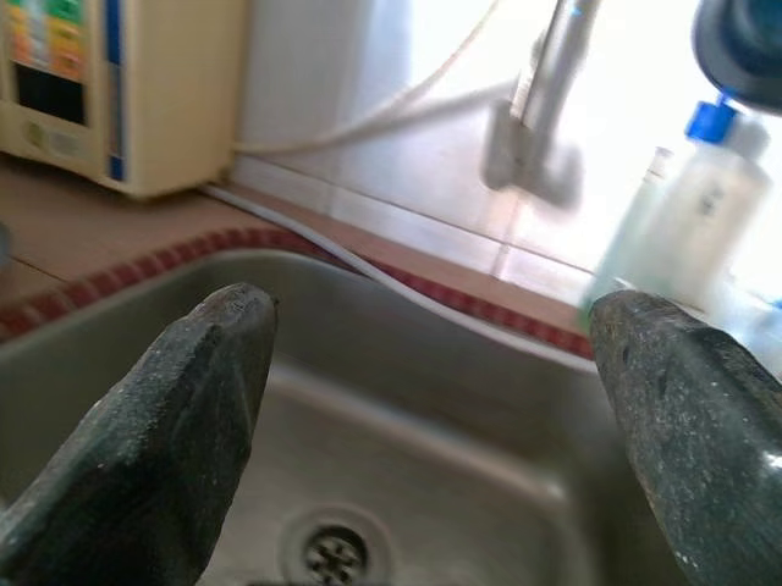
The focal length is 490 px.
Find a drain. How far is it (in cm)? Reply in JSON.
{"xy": [328, 557], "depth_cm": 37.5}
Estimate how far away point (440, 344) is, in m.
0.43
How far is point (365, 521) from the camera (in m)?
0.40
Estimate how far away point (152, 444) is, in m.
0.06
